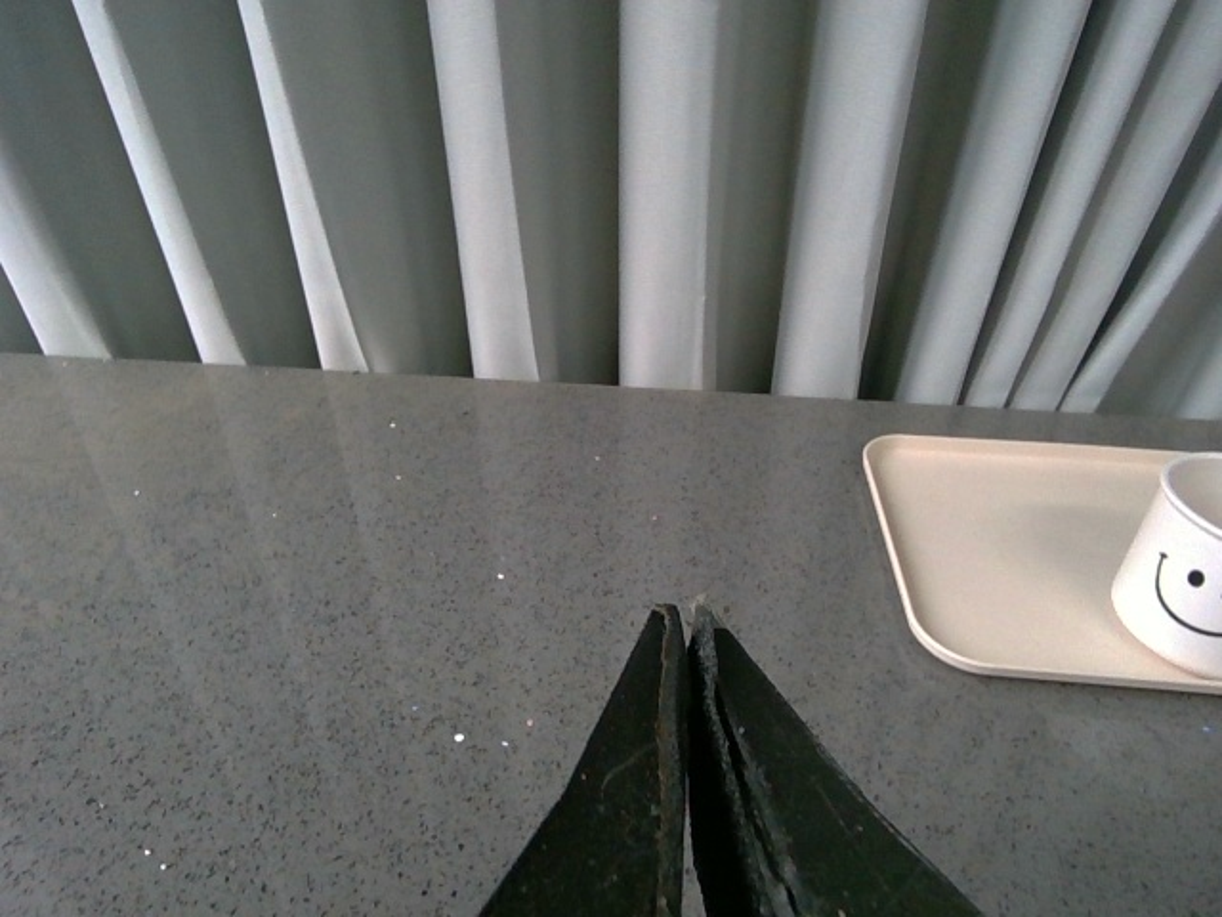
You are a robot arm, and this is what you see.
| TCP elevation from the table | 22.1cm |
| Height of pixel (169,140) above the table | 19.9cm |
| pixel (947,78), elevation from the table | 24.3cm |
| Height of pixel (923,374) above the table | 2.5cm |
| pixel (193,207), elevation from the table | 15.0cm |
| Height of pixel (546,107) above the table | 22.2cm |
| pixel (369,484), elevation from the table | 0.0cm |
